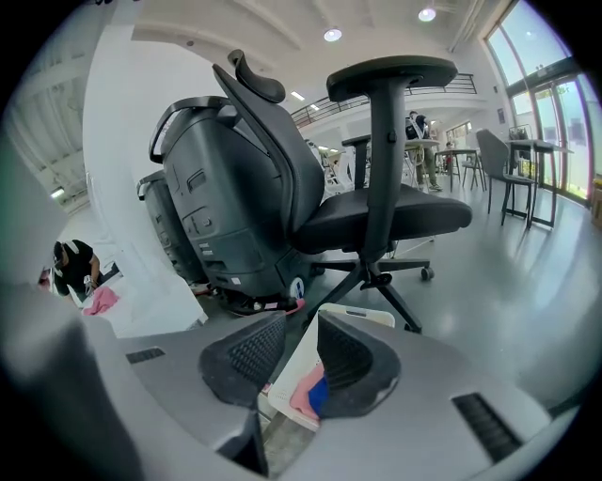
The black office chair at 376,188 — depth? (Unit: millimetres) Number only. 229
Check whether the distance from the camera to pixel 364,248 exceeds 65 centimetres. No.
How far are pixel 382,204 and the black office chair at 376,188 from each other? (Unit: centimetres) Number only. 3.1
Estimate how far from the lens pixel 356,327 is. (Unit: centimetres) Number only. 7.6
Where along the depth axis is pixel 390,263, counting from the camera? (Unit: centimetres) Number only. 58.8
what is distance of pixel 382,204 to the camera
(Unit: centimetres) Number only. 23.5
